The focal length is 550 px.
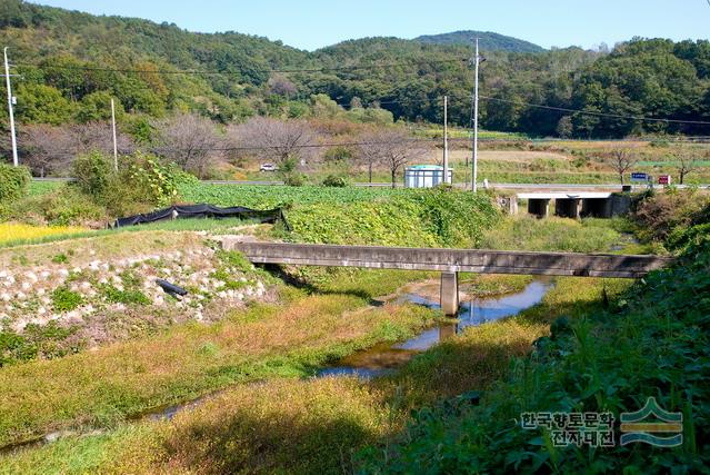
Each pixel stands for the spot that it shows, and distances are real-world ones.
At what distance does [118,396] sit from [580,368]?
915cm

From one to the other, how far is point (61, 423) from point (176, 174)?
23.6m

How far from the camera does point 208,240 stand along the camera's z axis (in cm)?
1876

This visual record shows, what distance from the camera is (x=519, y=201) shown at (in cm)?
3992

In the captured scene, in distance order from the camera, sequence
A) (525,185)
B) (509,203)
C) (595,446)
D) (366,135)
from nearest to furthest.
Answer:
(595,446)
(509,203)
(525,185)
(366,135)

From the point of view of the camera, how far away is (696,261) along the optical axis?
391 inches

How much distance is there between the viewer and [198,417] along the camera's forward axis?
923 cm

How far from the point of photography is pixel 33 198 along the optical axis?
25.0 metres

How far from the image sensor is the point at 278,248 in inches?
731

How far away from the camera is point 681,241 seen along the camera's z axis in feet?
63.5

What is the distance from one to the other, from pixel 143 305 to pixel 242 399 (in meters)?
6.31

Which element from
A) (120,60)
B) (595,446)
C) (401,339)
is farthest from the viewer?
(120,60)

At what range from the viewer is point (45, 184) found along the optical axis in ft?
107

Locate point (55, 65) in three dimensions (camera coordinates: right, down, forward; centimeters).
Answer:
(-3365, -1932, 6138)

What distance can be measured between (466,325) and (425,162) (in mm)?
43314

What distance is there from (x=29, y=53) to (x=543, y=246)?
2773 inches

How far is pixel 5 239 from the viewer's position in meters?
17.4

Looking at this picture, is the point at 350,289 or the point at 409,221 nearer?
the point at 350,289

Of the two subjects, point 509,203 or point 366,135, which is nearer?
point 509,203

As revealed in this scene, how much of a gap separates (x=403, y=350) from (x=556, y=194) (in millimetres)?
27428

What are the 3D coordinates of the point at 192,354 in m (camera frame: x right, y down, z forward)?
(-3.84, 2.76, 12.95)

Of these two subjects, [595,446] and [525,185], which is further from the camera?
[525,185]

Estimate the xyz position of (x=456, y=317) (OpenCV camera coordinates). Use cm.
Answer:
(319, 253, 1730)
